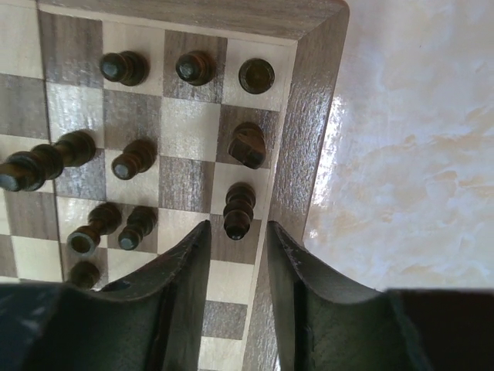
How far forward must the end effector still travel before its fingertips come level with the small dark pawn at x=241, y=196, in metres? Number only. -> 0.018
